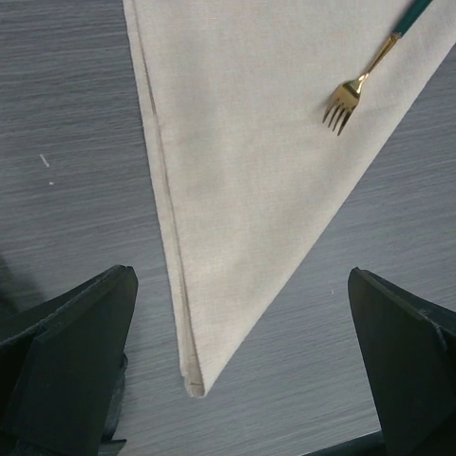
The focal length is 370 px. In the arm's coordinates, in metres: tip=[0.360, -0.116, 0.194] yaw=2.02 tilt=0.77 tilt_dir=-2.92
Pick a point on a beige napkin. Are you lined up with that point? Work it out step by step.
Beige napkin: pixel (237, 76)
Spot straight below the gripper: (198, 224)
Gap right in the picture ≈ 0.033 m
Gap up in the picture ≈ 0.123 m
Picture right, in the arm's axes = (cos(yaw), sin(yaw)) = (cos(2.02), sin(2.02)) = (-0.434, 0.901)
Picture up, in the arm's axes = (-sin(yaw), cos(yaw)) = (-0.901, -0.434)
Move = gap right × picture right + gap up × picture up = 0.033 × (-0.434, 0.901) + 0.123 × (-0.901, -0.434) = (-0.125, -0.024) m
Target = tip + move = (0.360, -0.116) + (-0.125, -0.024) = (0.235, -0.140) m
Length of the move = √((-0.125)² + (-0.024)²) = 0.127 m
Lined up (within 0.02 m)? 0.127 ≥ 0.02, so no
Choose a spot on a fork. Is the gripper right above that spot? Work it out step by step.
Fork: pixel (342, 102)
Spot straight below the gripper: (198, 224)
Gap right in the picture ≈ 0.128 m
Gap up in the picture ≈ 0.107 m
Picture right, in the arm's axes = (cos(yaw), sin(yaw)) = (cos(2.02), sin(2.02)) = (-0.434, 0.901)
Picture up, in the arm's axes = (-sin(yaw), cos(yaw)) = (-0.901, -0.434)
Move = gap right × picture right + gap up × picture up = 0.128 × (-0.434, 0.901) + 0.107 × (-0.901, -0.434) = (-0.152, 0.069) m
Target = tip + move = (0.360, -0.116) + (-0.152, 0.069) = (0.208, -0.047) m
Length of the move = √((-0.152)² + 0.069²) = 0.167 m
Lined up (within 0.02 m)? 0.167 ≥ 0.02, so no
